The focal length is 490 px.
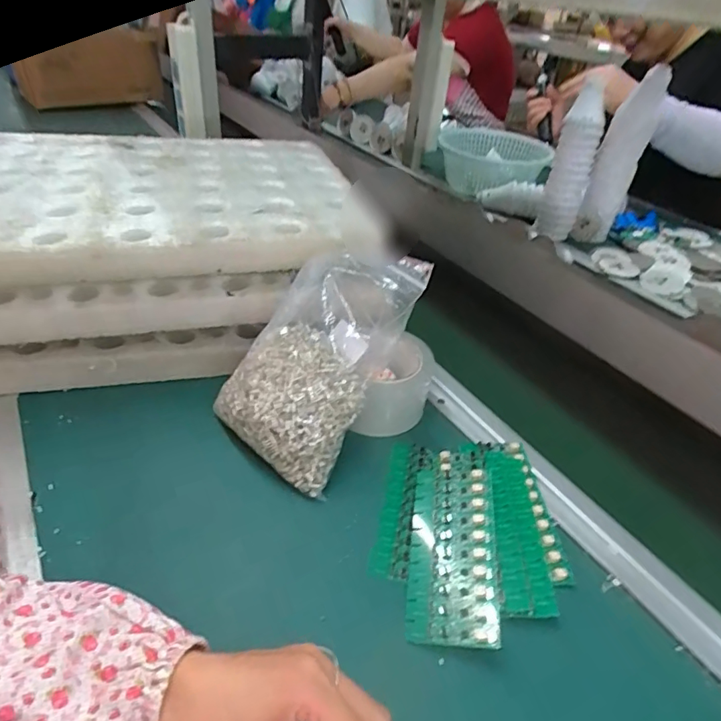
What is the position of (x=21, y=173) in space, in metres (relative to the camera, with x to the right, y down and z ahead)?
(-0.382, -0.210, 0.552)

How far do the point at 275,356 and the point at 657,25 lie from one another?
1177mm

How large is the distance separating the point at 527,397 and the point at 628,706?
40.4cm

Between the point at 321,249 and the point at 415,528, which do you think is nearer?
the point at 415,528

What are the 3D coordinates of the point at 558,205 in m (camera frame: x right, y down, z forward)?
(0.363, -0.285, 0.901)

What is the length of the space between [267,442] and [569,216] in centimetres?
75.6

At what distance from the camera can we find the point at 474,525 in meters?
0.380

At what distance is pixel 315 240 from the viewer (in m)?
0.466

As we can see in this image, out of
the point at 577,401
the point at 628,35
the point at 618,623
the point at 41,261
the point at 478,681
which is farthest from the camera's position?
the point at 628,35

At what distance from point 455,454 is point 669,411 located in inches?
14.09

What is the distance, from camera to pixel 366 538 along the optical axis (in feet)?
1.293

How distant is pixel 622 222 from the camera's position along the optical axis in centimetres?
95.1

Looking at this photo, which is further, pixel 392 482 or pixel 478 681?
pixel 392 482

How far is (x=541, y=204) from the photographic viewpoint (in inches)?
37.09

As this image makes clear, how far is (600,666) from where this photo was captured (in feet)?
1.059

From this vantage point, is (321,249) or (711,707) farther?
(321,249)

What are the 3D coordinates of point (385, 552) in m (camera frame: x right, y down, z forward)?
(0.020, 0.150, 0.384)

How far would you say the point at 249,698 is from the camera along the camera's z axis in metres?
0.237

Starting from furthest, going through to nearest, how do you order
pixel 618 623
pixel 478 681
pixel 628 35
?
pixel 628 35 → pixel 618 623 → pixel 478 681

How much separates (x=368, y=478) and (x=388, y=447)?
0.047 meters

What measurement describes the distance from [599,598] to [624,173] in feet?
2.491

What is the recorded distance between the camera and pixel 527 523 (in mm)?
402

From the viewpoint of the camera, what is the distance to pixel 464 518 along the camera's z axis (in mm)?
389
